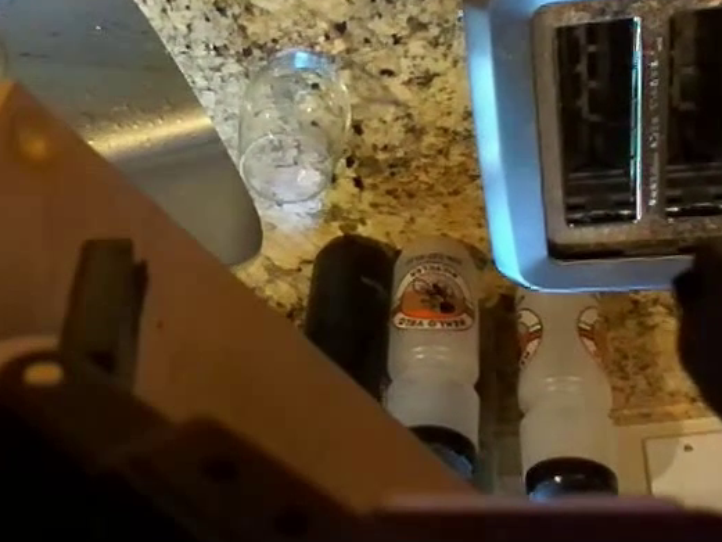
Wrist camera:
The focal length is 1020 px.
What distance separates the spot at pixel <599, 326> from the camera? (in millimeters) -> 911 millimeters.
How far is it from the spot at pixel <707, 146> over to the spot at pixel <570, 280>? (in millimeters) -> Roughly 119 millimeters in a straight line.
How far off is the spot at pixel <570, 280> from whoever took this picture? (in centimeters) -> Depth: 66.8 centimeters.
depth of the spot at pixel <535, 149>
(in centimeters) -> 59.1 centimeters, roughly.
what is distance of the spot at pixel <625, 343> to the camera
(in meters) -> I'd say 0.975 meters.
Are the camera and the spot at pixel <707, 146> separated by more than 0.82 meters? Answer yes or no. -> no
